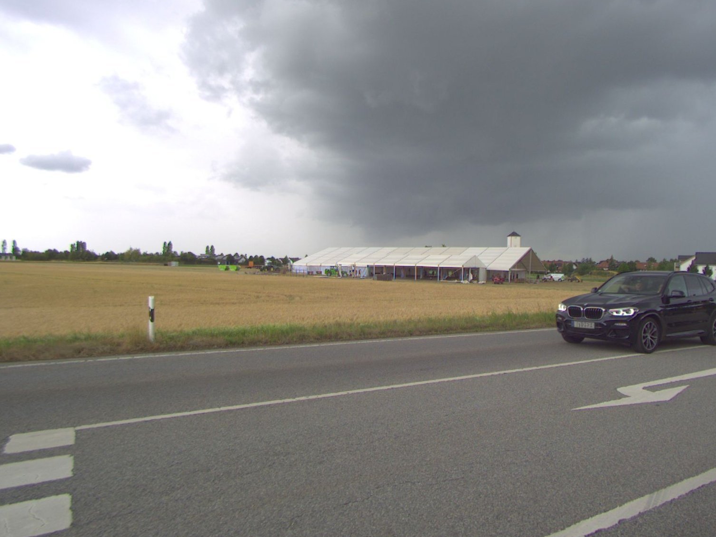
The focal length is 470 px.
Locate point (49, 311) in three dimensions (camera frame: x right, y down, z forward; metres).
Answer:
(-9.91, 1.31, 15.13)

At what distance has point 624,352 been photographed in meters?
8.90

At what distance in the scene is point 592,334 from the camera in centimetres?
1148

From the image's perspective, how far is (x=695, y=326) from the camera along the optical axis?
10609 mm

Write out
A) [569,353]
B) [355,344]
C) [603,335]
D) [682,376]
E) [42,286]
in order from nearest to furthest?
1. [682,376]
2. [569,353]
3. [355,344]
4. [603,335]
5. [42,286]

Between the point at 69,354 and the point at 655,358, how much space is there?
1023 cm

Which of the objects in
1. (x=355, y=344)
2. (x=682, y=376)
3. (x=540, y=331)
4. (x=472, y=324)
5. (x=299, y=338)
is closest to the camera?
(x=682, y=376)

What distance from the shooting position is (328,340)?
1007cm

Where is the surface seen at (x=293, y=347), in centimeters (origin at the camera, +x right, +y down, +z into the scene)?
(-124, 146, 907)

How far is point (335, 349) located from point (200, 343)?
2683mm

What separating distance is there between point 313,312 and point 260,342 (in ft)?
21.4

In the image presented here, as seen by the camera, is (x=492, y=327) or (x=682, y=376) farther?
(x=492, y=327)

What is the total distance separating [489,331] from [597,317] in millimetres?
2536

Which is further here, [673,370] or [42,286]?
[42,286]

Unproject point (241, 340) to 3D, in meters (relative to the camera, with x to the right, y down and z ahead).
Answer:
(-2.40, 1.43, 9.66)

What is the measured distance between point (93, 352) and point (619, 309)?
10.7 m

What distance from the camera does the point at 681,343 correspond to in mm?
10361

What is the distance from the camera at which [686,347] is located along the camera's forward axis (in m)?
9.60

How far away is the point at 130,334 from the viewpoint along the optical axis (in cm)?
897

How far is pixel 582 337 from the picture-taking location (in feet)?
36.4

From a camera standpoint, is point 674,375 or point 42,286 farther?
point 42,286

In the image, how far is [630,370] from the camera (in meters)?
7.29

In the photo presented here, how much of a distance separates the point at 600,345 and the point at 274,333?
22.7 feet
